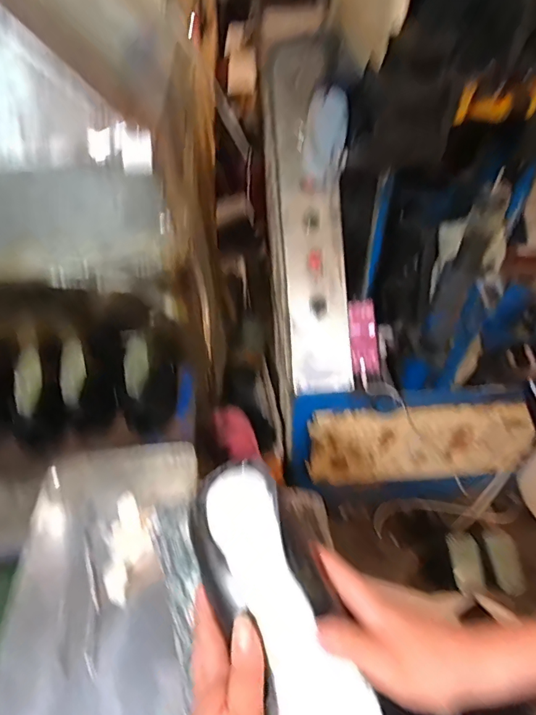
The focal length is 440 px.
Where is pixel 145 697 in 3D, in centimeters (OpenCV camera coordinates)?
(-13.4, 37.1, 48.5)

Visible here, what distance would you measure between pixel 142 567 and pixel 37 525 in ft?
0.621

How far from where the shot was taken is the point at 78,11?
1.678ft

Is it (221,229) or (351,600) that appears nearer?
(351,600)

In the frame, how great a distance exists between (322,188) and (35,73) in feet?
1.945

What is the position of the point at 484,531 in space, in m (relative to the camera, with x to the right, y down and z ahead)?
(0.621, 0.501, 1.275)

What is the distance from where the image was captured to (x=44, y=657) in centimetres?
51.8

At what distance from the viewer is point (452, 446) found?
1.132m

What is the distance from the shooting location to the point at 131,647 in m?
0.514

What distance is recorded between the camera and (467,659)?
31.5cm

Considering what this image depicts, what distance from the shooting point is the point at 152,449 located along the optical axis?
68.1 centimetres

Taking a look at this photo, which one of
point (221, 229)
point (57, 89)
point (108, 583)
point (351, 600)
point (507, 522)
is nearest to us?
point (351, 600)

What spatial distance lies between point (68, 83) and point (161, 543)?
1.576 feet

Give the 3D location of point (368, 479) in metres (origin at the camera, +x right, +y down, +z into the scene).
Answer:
(0.271, 0.327, 1.192)

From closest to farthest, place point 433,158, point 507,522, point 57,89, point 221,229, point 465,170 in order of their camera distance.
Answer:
point 57,89, point 433,158, point 465,170, point 507,522, point 221,229

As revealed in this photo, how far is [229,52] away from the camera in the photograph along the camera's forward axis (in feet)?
7.740

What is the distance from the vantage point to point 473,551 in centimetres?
121.9

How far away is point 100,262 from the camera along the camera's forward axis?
1.908ft

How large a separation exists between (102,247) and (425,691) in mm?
553

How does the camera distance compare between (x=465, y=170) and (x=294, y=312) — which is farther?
(x=465, y=170)

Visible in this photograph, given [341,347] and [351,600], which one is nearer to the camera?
[351,600]

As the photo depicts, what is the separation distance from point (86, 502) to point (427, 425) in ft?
2.467

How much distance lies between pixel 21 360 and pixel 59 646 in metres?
0.452
